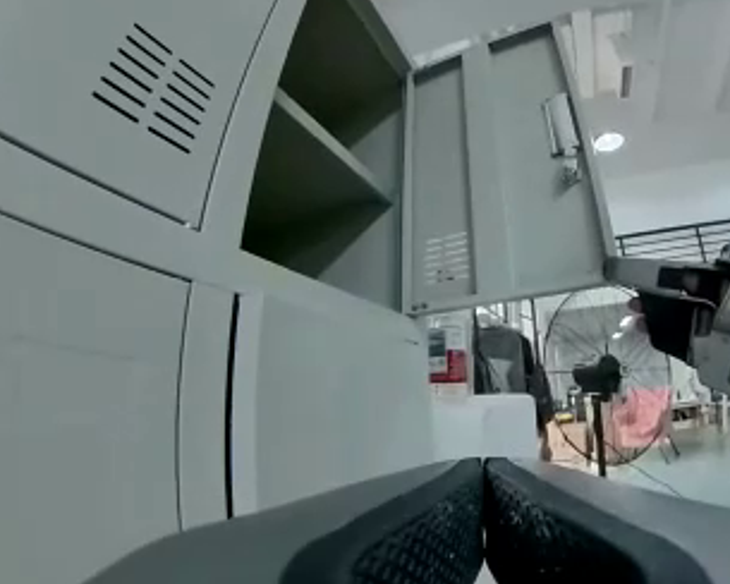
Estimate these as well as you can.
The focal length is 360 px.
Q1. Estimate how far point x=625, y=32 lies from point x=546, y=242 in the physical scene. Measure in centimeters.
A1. The Euclidean distance from point x=546, y=242 to point x=625, y=32 measures 488.1 cm.

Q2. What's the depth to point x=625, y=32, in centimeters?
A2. Point x=625, y=32 lies at roughly 297.2 cm from the camera.

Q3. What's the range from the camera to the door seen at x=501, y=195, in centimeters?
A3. The range from the camera to the door seen at x=501, y=195 is 41.0 cm.

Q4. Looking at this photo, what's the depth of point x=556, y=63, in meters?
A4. From the lens, point x=556, y=63 is about 0.419 m away.

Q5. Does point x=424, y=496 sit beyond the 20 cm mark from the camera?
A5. No

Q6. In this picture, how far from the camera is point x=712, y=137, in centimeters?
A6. Point x=712, y=137 has a depth from the camera of 345.9 cm.

